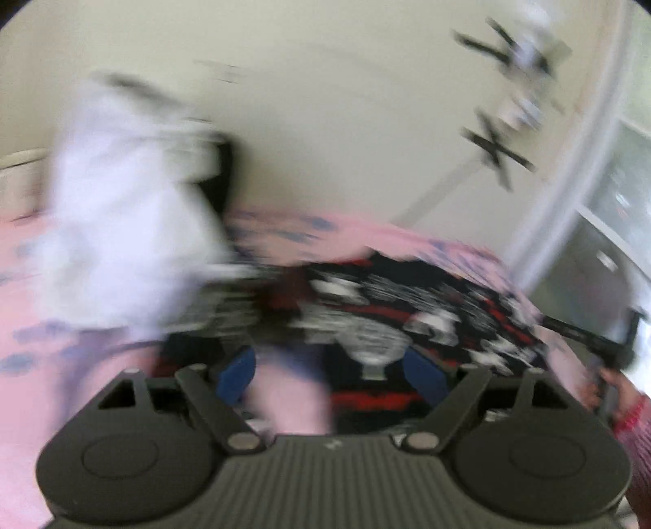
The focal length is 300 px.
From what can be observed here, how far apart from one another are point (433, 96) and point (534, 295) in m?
0.56

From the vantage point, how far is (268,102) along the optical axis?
0.38 m

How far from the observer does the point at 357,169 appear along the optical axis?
0.49m

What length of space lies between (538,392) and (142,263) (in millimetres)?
262

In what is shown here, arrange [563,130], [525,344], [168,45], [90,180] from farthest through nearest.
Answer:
[563,130] → [525,344] → [168,45] → [90,180]

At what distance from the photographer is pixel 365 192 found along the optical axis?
0.53 meters

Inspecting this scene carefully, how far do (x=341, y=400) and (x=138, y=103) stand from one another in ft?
1.07

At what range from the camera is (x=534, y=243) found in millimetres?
675

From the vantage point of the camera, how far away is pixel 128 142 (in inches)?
8.09

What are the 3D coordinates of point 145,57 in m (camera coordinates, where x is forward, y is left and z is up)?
(0.277, 0.261, 0.305)

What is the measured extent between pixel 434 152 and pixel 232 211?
373 millimetres

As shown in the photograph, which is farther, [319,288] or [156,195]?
[319,288]

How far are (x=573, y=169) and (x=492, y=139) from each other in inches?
11.18

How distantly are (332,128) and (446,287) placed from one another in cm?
30.8

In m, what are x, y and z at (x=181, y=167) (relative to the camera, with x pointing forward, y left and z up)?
(0.246, 0.142, 0.103)

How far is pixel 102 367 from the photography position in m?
0.18

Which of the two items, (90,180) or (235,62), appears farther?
(235,62)

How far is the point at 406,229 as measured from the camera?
600 mm

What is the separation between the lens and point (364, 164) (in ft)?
1.61

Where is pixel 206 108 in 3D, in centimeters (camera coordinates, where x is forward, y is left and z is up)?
(36.0, 18.1, 24.2)

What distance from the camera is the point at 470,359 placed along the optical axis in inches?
13.44

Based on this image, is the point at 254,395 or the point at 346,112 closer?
the point at 254,395

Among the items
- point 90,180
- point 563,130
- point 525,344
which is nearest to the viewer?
point 90,180
